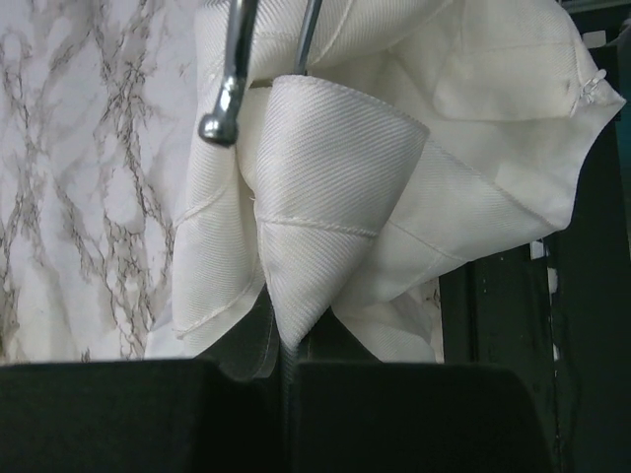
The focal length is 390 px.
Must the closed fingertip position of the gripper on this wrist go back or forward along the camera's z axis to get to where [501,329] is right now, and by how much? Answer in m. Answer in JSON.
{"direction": "forward", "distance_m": 0.185}

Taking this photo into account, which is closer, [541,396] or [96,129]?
[541,396]

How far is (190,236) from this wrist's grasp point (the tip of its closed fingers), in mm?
47

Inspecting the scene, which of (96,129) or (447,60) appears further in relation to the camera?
(96,129)

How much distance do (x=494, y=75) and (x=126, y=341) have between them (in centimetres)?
41.8

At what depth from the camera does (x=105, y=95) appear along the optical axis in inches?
17.51

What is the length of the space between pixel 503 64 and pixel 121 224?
0.401 metres

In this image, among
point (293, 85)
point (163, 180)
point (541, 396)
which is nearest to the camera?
point (293, 85)

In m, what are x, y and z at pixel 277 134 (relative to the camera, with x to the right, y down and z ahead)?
(-0.009, -0.024, 0.087)

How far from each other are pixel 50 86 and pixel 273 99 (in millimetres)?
516

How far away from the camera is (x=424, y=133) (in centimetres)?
9.6

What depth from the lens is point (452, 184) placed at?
13.0 cm

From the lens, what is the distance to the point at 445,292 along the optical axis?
1.142 ft

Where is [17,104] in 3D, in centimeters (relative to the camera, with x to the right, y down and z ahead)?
(-37.4, -16.9, 47.4)

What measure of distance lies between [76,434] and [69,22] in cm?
59.1

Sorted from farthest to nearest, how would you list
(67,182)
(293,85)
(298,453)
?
(67,182) > (293,85) > (298,453)

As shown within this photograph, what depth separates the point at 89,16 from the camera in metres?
0.459

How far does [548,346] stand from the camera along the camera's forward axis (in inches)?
12.72

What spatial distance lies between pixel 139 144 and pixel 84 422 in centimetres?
45.4

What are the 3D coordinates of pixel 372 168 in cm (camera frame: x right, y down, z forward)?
(1.3, -1.7, 9.2)

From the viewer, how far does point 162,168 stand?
0.421 metres

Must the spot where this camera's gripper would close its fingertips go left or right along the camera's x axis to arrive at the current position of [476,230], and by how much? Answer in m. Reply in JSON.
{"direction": "right", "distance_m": 0.061}

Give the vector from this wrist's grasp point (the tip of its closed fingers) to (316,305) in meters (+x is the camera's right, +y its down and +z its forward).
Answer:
(0.006, -0.003, -0.054)

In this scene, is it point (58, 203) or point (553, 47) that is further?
point (58, 203)

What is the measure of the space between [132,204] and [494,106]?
0.383m

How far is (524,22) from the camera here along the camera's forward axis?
161 mm

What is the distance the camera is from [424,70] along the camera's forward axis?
0.166m
